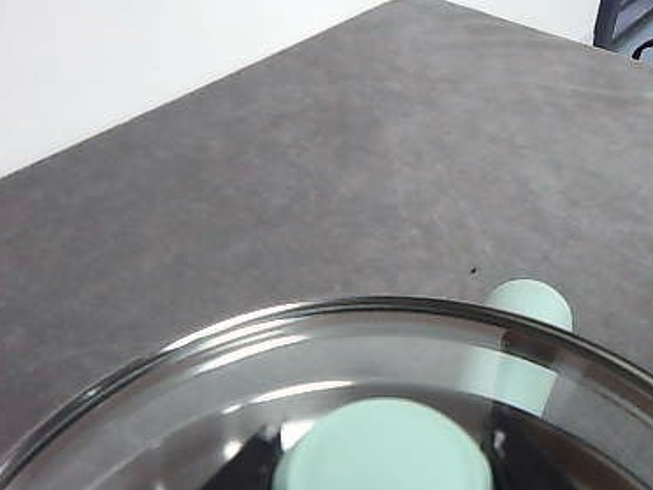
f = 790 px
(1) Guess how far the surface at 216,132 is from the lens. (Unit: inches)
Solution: roughly 23.6in
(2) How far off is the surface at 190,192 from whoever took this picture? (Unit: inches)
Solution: roughly 21.1in
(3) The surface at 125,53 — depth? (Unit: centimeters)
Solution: roughly 58.3cm
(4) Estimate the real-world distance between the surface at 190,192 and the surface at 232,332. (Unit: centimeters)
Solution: roughly 37.1cm
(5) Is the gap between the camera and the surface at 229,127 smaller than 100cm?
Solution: yes
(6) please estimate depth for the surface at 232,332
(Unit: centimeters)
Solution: roughly 17.6cm
